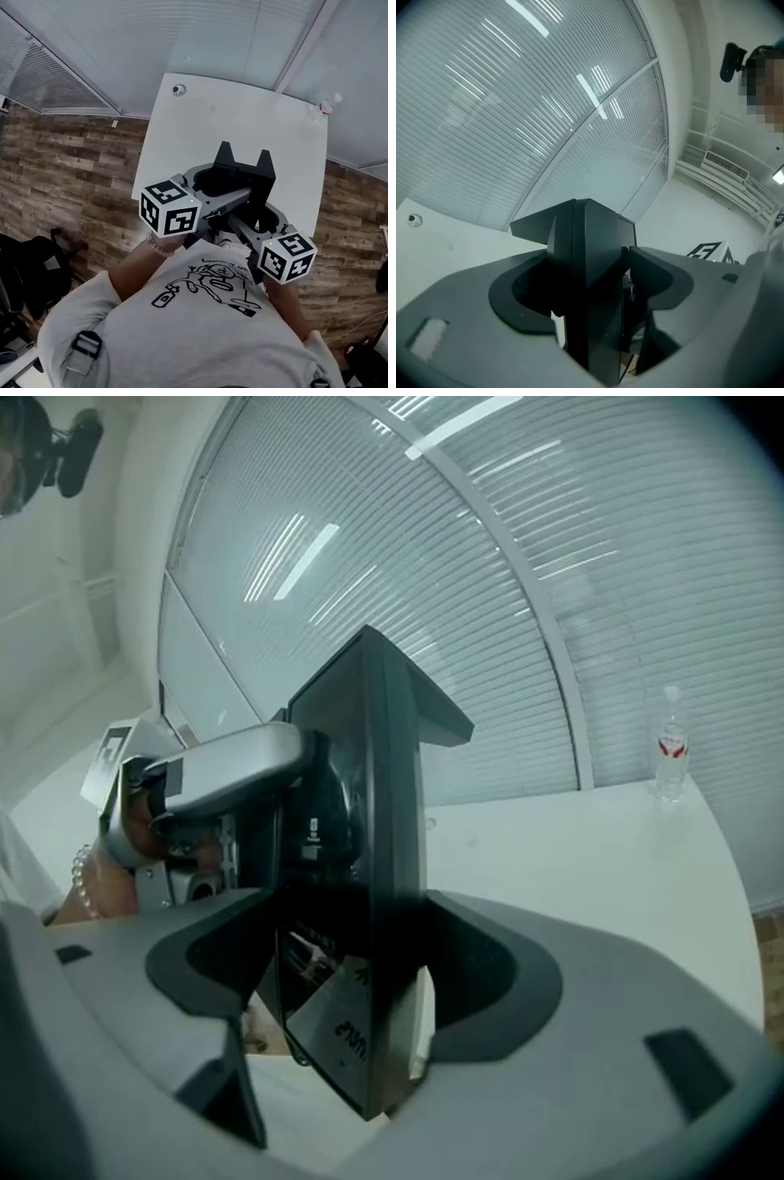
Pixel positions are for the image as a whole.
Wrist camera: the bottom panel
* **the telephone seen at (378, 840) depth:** 4 inches.
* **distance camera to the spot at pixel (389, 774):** 4 inches.
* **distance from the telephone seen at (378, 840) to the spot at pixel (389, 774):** 1 inch.
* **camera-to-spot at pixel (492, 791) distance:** 28 inches.
